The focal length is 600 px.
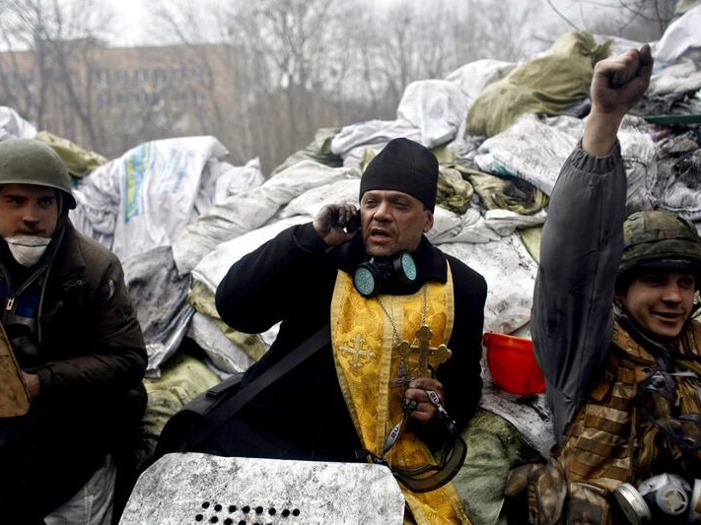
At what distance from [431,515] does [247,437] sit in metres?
0.61

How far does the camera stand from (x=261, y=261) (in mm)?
1949

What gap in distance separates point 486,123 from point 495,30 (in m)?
16.1

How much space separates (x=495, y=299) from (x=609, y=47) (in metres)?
2.73

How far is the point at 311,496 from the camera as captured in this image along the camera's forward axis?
148cm

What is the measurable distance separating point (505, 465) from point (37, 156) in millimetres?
2014

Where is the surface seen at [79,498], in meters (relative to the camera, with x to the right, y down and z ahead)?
(-0.98, 0.86, 2.20)

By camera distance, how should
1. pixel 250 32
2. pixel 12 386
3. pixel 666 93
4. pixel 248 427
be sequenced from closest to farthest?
pixel 12 386, pixel 248 427, pixel 666 93, pixel 250 32

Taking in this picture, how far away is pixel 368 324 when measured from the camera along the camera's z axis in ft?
6.26

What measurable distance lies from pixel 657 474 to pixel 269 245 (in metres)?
1.39

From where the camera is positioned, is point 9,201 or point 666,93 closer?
point 9,201

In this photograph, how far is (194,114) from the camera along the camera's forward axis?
15.5 meters

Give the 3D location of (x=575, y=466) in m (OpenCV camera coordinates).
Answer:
(0.69, 0.63, 1.85)

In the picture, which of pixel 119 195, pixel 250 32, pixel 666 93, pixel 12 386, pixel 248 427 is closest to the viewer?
pixel 12 386

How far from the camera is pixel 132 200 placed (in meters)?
4.24

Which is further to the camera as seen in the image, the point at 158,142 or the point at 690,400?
the point at 158,142

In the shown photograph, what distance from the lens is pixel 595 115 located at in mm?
1521

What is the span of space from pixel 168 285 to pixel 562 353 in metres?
2.19

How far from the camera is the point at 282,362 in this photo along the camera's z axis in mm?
1976

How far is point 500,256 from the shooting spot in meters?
2.84

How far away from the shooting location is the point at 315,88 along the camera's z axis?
1437cm

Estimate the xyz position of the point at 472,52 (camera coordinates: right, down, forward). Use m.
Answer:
(3.73, -6.41, 18.37)

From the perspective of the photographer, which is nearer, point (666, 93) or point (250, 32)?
point (666, 93)
